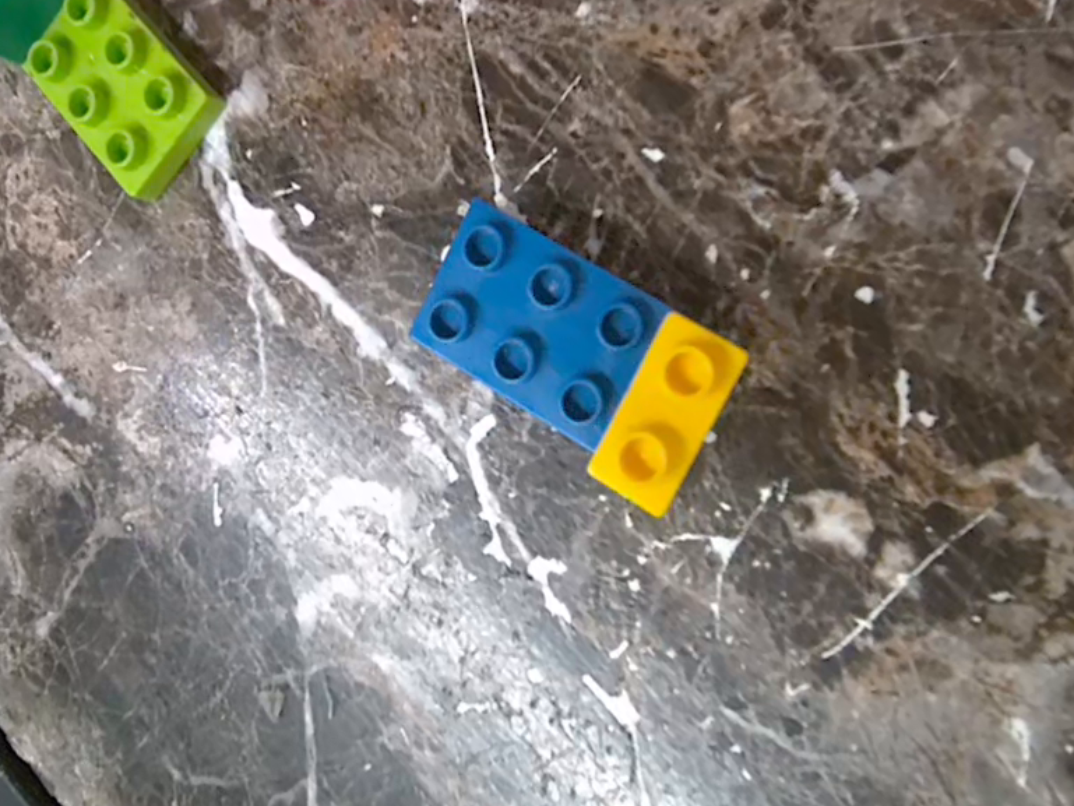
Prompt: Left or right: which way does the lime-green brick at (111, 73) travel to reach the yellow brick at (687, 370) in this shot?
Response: right

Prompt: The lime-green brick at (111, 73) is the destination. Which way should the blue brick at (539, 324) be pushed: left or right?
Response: left

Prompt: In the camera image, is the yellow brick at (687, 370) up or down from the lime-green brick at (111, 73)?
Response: down

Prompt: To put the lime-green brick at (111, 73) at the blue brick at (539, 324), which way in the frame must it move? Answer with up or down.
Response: down

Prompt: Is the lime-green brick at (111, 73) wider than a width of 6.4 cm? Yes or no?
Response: No.

